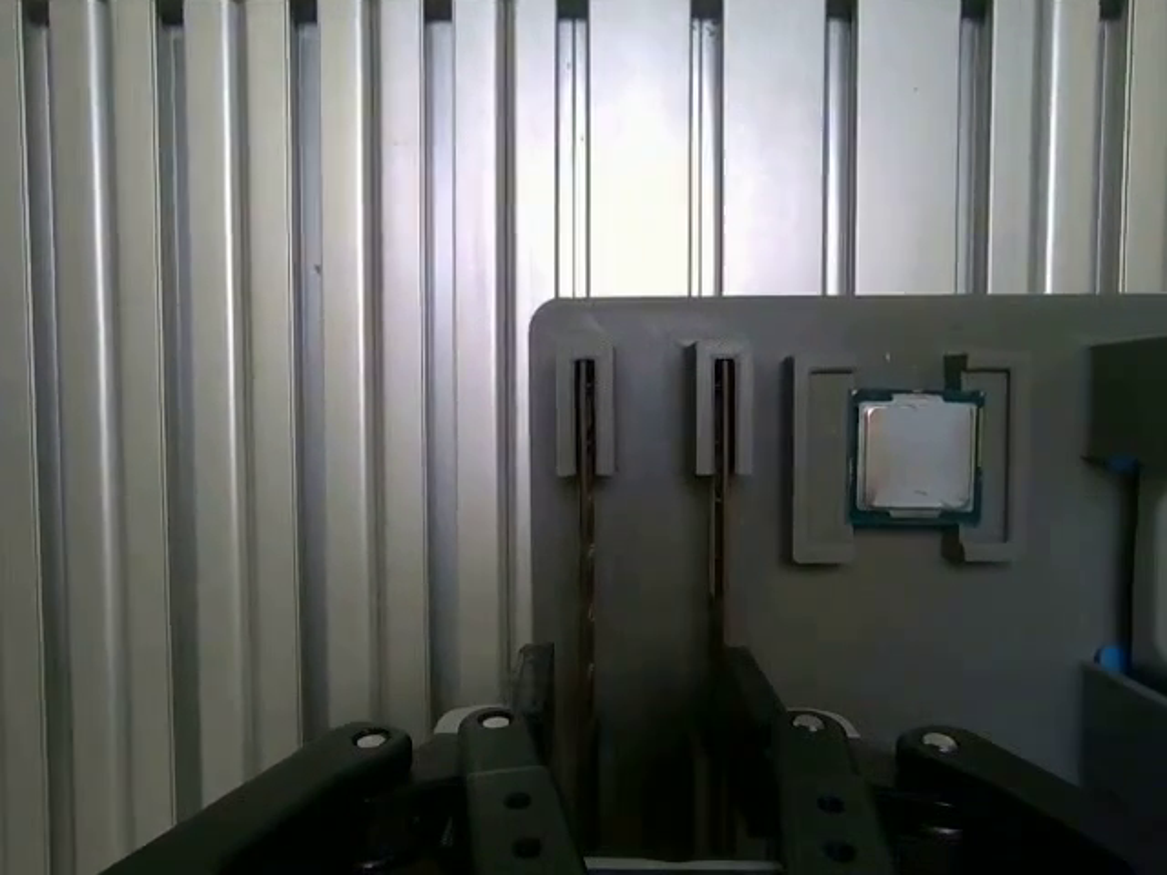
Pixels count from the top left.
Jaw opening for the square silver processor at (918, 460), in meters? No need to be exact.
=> 0.03 m wide.
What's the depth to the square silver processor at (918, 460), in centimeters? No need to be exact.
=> I'd say 19 cm.
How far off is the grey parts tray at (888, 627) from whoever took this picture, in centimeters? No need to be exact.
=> The depth is 21 cm.
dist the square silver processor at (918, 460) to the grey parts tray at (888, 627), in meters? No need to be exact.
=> Around 0.05 m.
